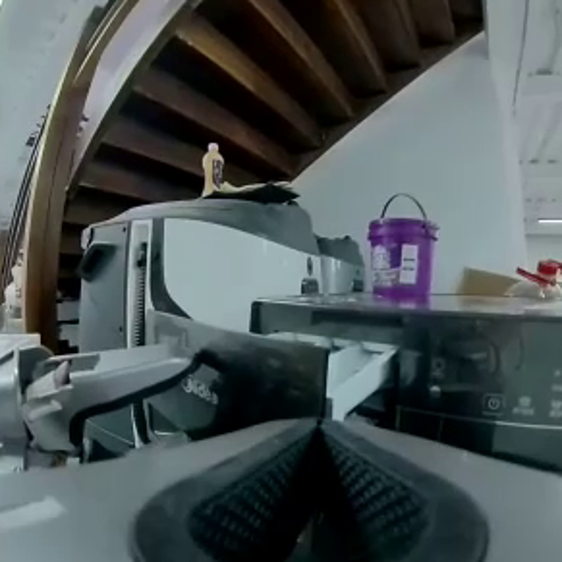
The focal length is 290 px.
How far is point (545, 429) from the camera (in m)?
0.193
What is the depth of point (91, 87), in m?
1.136
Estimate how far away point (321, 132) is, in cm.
183.9
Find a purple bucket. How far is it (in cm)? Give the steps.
Pixel: (398, 257)
Opposite edges: (371, 247), (433, 247)
Size in the image = 433 - 371 = 62 px
Real size ≈ 13.9 cm
Distance = focal length × real size / size in the image = 290 × 13.9 / 62 = 65.0 cm
